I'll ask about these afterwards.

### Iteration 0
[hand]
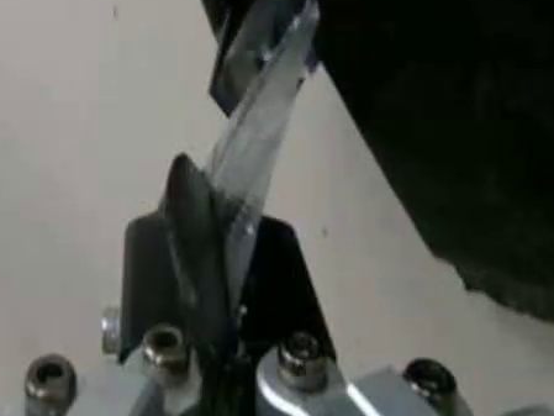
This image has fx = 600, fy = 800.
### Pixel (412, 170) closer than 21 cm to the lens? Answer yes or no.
No

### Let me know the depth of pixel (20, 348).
82.1 cm

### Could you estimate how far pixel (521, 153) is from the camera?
29.8 cm

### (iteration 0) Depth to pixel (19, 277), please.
73.2 cm


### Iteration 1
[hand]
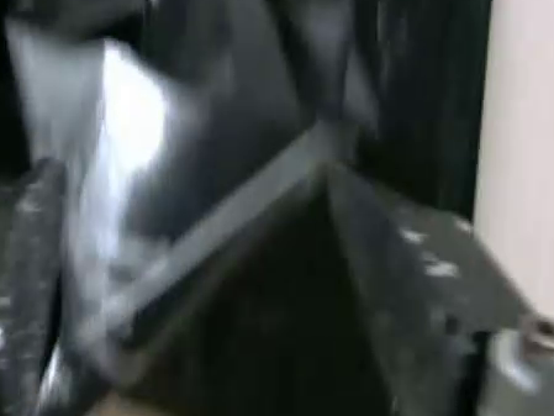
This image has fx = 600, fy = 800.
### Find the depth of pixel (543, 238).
38.2 cm

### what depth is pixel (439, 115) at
32.8 cm

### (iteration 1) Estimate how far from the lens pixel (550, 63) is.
35.5 cm


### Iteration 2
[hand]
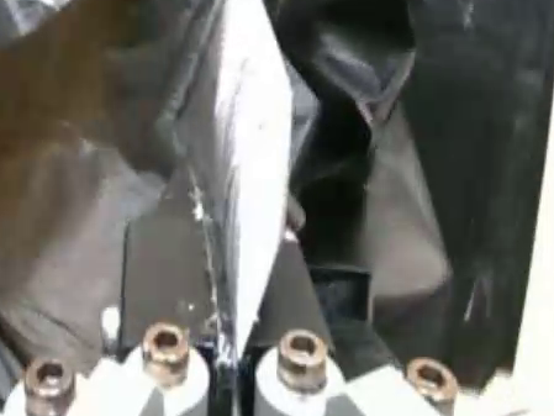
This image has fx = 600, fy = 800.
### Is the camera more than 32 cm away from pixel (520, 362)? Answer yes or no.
Yes

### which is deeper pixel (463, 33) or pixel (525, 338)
Pixel (525, 338)

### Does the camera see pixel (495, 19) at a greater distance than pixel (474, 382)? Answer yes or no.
No

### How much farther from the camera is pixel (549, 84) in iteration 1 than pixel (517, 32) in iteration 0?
8.9 cm


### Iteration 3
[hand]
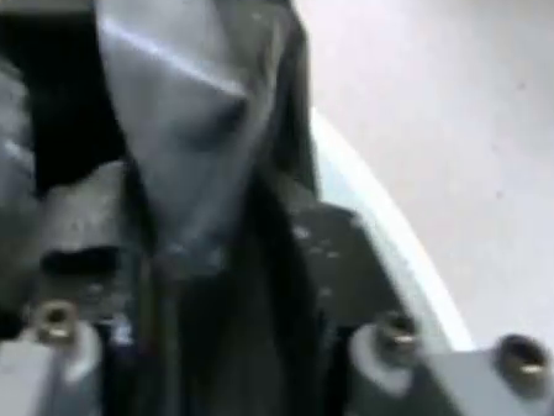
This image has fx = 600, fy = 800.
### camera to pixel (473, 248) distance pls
53.4 cm

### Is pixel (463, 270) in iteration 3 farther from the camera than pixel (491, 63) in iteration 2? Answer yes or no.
Yes


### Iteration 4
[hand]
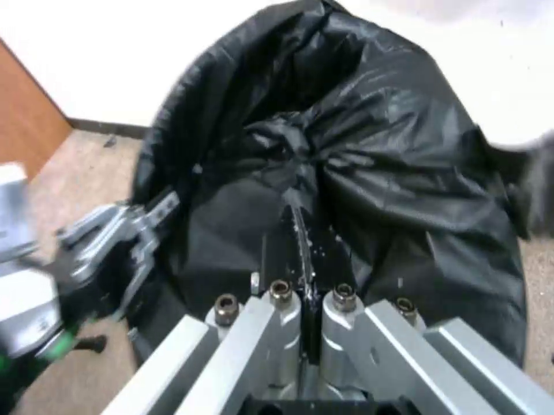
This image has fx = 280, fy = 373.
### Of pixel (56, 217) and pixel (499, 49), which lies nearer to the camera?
Pixel (499, 49)

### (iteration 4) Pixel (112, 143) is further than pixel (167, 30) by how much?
54.1 cm

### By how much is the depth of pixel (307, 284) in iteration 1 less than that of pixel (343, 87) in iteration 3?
16.2 cm

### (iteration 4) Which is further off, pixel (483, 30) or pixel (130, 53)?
Pixel (130, 53)

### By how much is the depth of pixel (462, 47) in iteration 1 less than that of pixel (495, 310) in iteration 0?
6.6 cm

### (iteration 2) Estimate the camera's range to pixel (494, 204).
39.9 cm

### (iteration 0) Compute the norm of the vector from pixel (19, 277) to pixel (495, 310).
57.3 cm

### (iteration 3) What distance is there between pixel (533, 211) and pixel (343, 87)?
15.9 cm

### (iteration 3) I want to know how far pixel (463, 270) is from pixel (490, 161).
8.2 cm

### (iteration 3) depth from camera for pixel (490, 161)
49.8 cm

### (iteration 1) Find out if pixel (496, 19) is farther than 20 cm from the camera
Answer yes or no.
Yes

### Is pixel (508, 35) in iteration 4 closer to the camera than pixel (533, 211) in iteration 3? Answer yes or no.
Yes

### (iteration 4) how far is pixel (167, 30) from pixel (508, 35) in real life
67.2 cm

